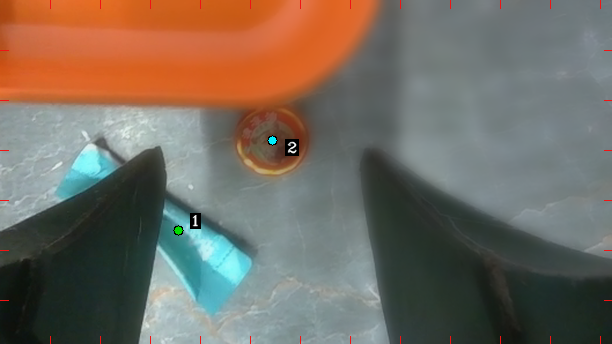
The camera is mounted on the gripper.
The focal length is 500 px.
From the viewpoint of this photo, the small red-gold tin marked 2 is 17.2 cm away.
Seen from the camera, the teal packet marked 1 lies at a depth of 18.1 cm.
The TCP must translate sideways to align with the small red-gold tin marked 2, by 0.3 cm right.
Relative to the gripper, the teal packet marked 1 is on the left.
